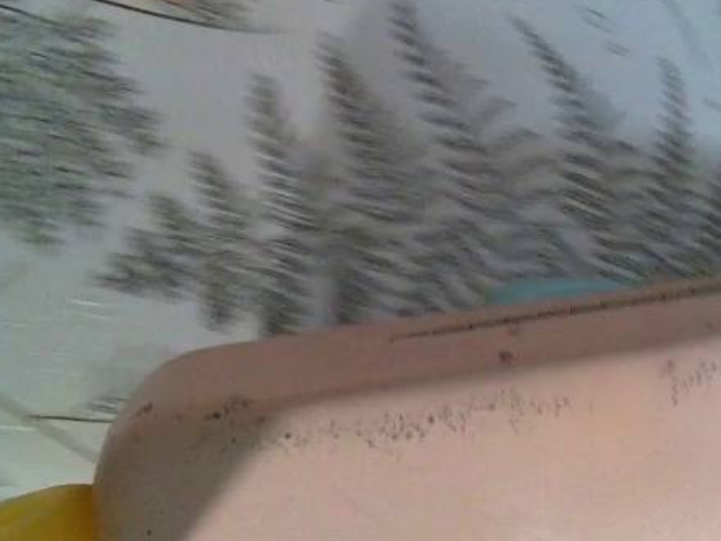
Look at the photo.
**Question:** What's the camera depth reading for point x=693, y=359? (in cm)
**Answer:** 9.3 cm.

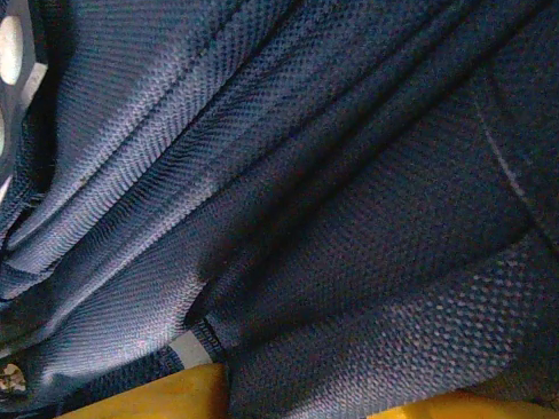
**Question:** What's the camera depth reading for point x=340, y=239? (in cm)
**Answer:** 7.6 cm.

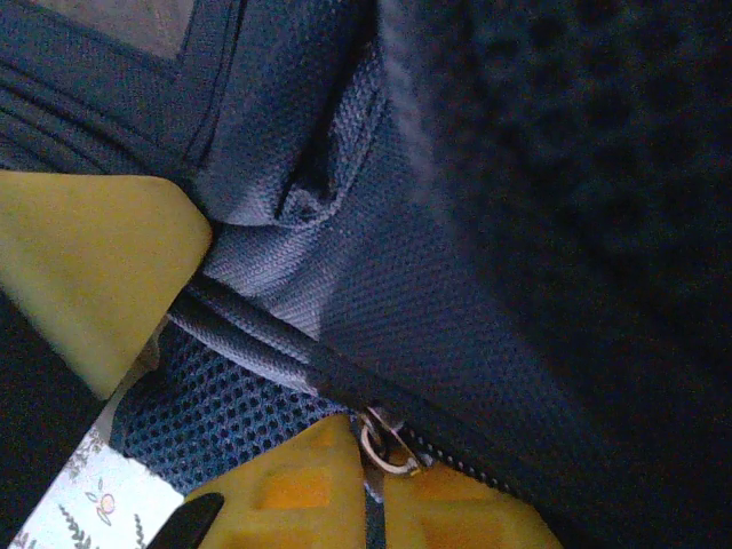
**Question:** What's the camera depth reading for point x=121, y=89? (in cm)
**Answer:** 10.0 cm.

